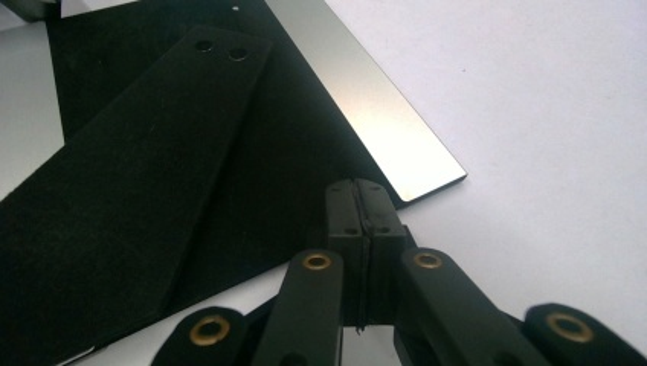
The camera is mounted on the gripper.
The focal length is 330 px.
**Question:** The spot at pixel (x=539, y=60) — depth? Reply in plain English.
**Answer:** Roughly 16.5 centimetres from the viewpoint.

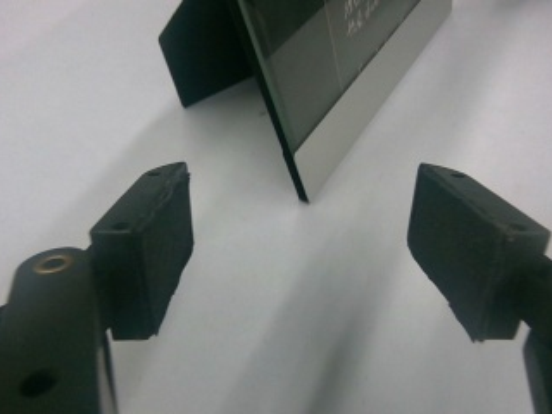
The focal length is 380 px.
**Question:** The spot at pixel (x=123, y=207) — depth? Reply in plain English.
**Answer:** Roughly 8.1 centimetres from the viewpoint.

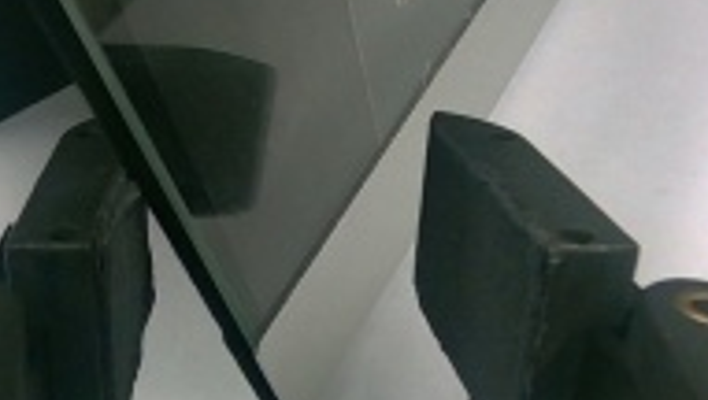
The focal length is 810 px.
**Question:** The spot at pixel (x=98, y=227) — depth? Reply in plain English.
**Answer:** Roughly 7.6 centimetres from the viewpoint.

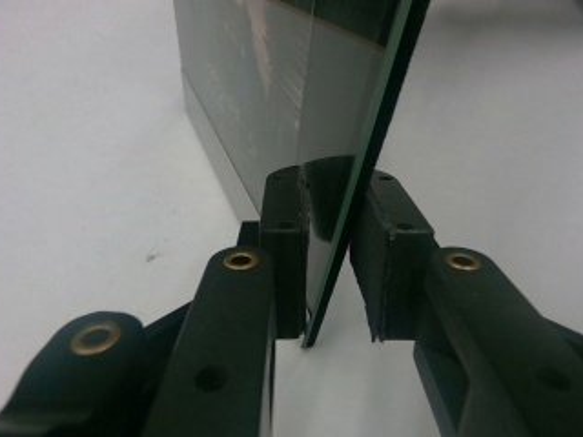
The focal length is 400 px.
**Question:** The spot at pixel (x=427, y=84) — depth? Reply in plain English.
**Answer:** Roughly 22.4 centimetres from the viewpoint.

